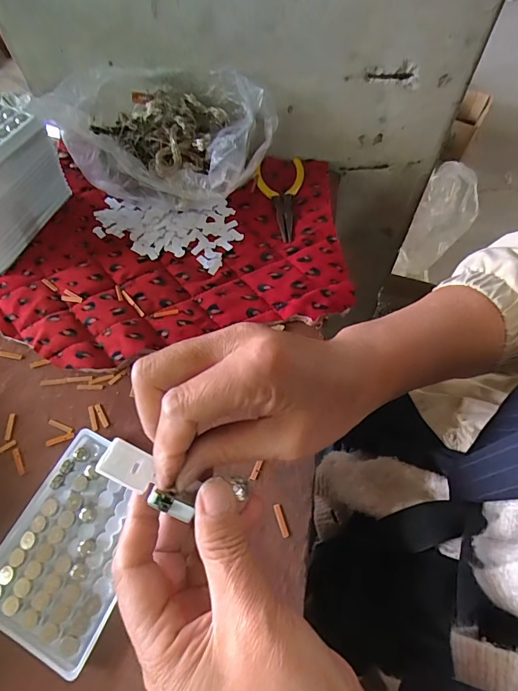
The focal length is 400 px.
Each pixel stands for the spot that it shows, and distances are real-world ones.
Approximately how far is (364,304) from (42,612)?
0.595 metres

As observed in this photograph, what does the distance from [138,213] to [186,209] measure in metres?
0.049

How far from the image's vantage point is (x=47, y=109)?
0.373 meters

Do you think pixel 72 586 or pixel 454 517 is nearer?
pixel 72 586

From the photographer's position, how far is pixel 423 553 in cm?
29.9

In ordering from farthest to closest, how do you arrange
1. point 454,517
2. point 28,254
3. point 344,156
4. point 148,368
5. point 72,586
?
point 344,156, point 28,254, point 454,517, point 72,586, point 148,368

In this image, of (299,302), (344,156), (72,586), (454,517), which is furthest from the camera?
(344,156)

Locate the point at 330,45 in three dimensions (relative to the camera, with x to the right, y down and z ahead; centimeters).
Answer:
(6.1, -25.4, 34.1)

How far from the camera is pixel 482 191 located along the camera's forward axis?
1412mm

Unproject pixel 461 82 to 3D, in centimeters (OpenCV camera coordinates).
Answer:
(18.4, -23.9, 36.5)

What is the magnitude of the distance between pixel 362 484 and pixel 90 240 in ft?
1.148

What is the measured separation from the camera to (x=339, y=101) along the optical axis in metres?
0.392

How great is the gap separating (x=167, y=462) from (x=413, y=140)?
409mm

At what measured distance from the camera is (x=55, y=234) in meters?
0.407

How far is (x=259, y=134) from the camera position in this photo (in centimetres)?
40.9

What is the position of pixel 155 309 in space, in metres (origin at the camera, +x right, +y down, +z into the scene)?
(-0.093, -0.033, 0.362)

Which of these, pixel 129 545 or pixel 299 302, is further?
pixel 299 302

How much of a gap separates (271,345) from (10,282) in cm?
31.3

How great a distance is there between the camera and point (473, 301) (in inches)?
11.11

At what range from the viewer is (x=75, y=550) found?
0.904ft

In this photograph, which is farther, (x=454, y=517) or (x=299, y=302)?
(x=299, y=302)

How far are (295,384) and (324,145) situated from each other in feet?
1.110

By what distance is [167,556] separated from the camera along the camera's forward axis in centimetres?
21.2
